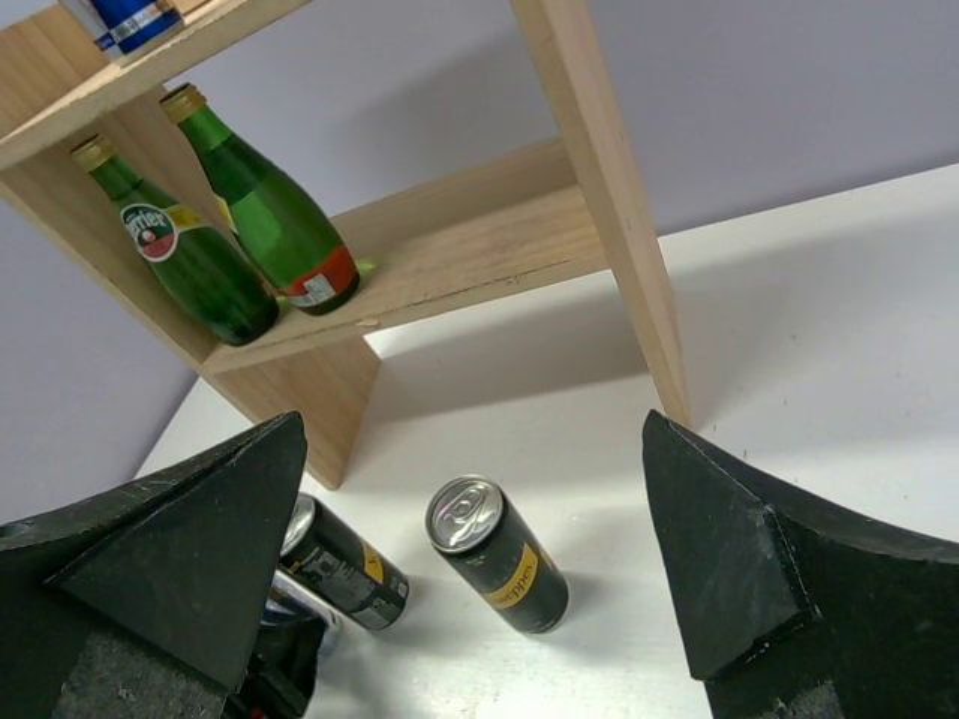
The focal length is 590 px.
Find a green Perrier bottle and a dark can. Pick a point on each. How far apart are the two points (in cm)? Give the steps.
Green Perrier bottle: pixel (191, 258), depth ≈ 45.7 cm
Dark can: pixel (477, 531), depth ≈ 36.4 cm
Offset across the image ≈ 29.1 cm
Depth offset = 45.7 − 36.4 = 9.3 cm
Straight-line distance = √(offset across the image² + depth offset²) = √(29.1² + 9.3²) = 30.5 cm
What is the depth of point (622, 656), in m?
0.415
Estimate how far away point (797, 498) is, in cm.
9.1
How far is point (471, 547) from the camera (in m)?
0.360
